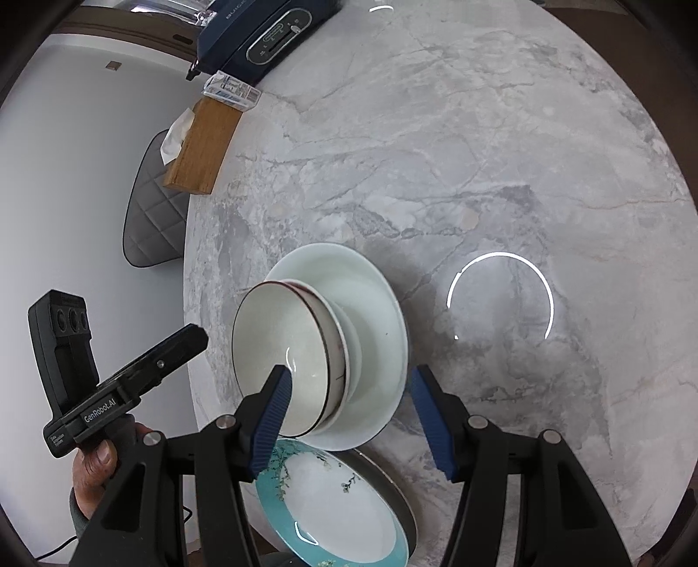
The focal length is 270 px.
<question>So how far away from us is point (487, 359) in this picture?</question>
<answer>Around 17.2 centimeters.</answer>
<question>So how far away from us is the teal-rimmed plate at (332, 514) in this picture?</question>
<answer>Around 22.2 centimeters.</answer>
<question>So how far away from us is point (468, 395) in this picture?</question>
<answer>Around 17.8 centimeters.</answer>
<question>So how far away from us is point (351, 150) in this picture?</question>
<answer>Around 25.0 centimeters.</answer>
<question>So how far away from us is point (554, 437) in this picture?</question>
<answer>Around 6.0 centimeters.</answer>
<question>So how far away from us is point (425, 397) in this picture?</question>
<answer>Around 9.8 centimeters.</answer>
